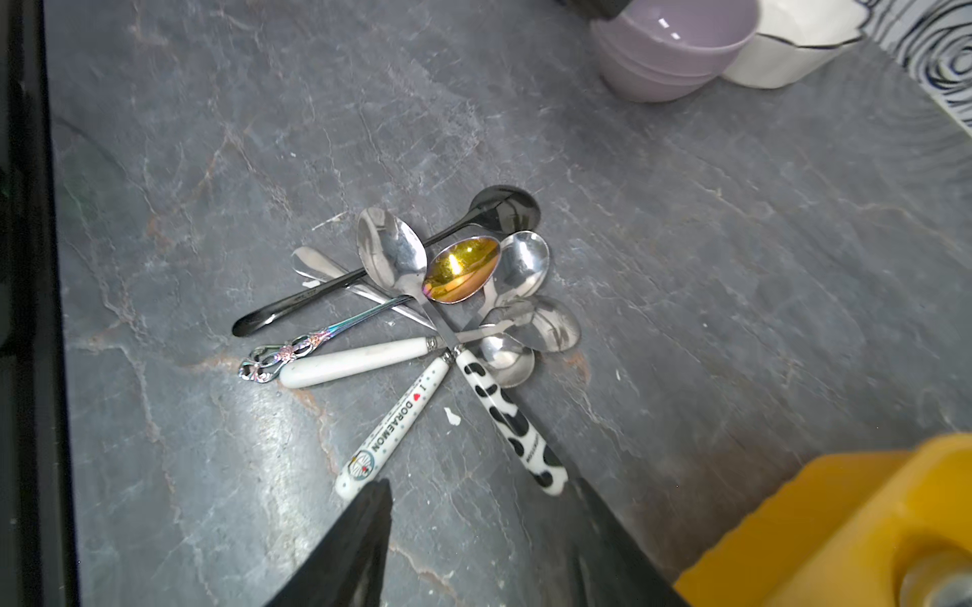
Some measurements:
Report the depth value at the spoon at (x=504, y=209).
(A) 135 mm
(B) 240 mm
(B) 240 mm

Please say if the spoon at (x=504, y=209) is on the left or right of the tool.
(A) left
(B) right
(B) right

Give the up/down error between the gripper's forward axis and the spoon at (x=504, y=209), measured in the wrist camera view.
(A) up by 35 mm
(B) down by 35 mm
(A) up by 35 mm

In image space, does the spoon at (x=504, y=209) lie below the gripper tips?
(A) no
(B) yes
(A) no

